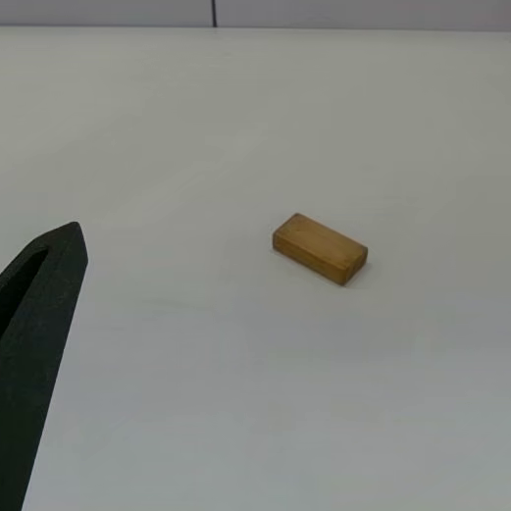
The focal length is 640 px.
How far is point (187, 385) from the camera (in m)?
0.366
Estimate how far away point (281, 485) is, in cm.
32.2
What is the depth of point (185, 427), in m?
0.347
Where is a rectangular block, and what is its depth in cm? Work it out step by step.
Position in the image: (320, 248)
Endpoints: (280, 226), (359, 270)
Apparent size = √((359 - 280)² + (270 - 226)²) = 90 px
Actual size ≈ 6.3 cm
Depth = focal length · actual size / apparent size = 640 · 6.3 / 90 = 44.8 cm
